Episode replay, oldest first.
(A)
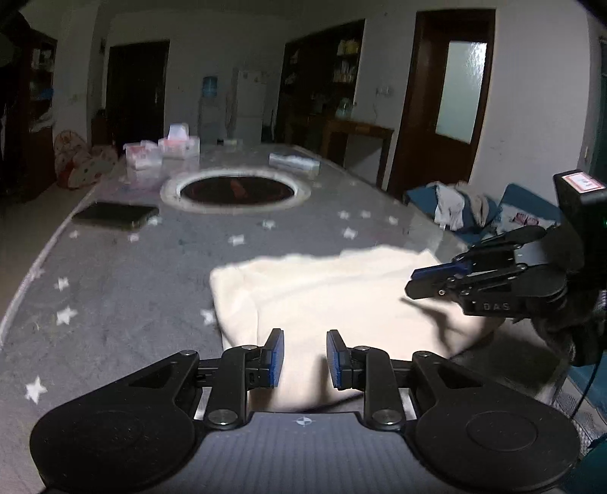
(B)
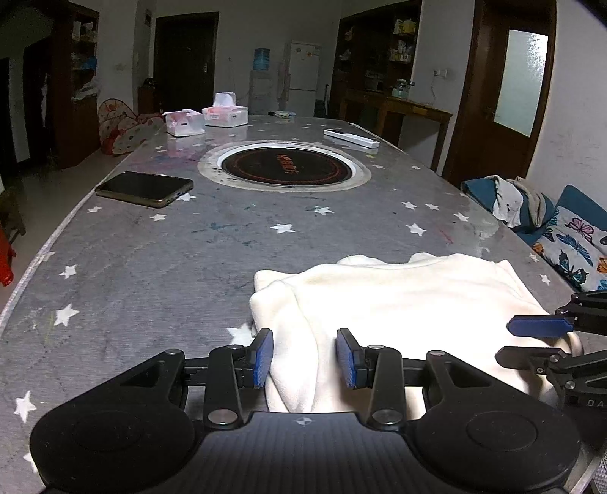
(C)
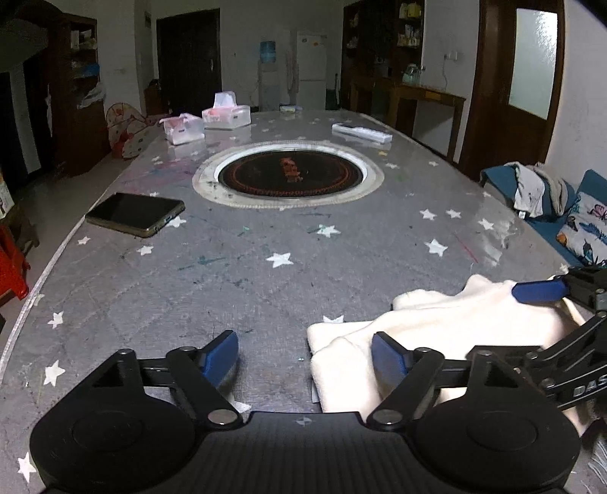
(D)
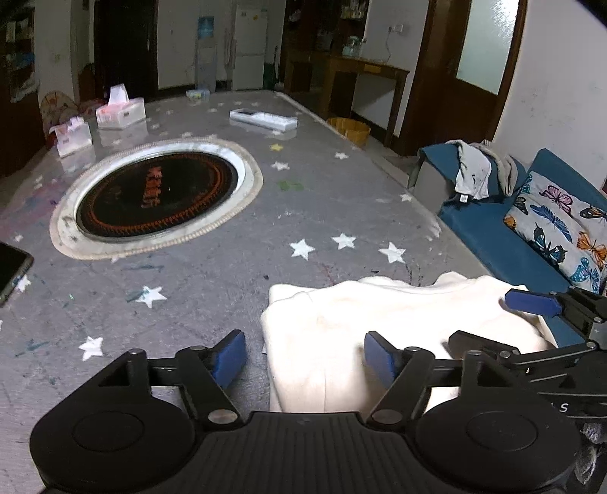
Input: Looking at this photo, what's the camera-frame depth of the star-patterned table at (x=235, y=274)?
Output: Approximately 238 mm.
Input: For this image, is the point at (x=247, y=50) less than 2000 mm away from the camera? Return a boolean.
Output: False
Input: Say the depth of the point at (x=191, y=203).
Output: Approximately 312 mm.
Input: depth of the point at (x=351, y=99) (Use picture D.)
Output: Approximately 2631 mm.
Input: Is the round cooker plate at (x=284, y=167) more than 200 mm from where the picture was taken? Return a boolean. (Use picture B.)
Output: True
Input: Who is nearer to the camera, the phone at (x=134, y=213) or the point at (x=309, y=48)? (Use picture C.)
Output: The phone at (x=134, y=213).
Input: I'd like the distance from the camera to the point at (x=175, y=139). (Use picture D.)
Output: Approximately 454 mm.
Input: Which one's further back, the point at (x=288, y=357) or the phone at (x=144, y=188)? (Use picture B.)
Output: The phone at (x=144, y=188).
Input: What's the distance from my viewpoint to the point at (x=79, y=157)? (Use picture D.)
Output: Approximately 404 mm.
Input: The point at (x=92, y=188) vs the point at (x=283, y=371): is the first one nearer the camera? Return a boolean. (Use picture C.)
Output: False
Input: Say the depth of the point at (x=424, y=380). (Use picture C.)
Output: Approximately 80 mm.
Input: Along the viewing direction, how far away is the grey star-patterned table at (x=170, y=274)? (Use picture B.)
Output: Approximately 226 mm.
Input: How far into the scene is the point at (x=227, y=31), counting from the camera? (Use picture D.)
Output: Approximately 3017 mm.
